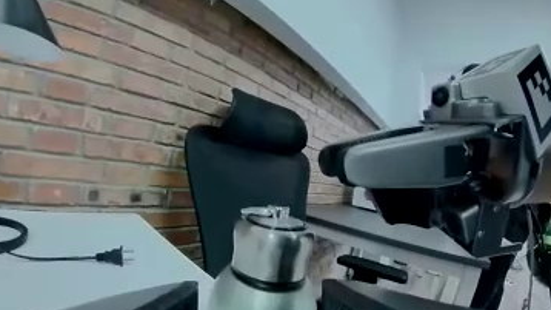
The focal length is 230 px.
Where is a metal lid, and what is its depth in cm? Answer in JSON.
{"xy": [271, 241], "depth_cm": 12.2}
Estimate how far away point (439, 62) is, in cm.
167.5
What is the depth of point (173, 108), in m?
0.615
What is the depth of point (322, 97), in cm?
118.5
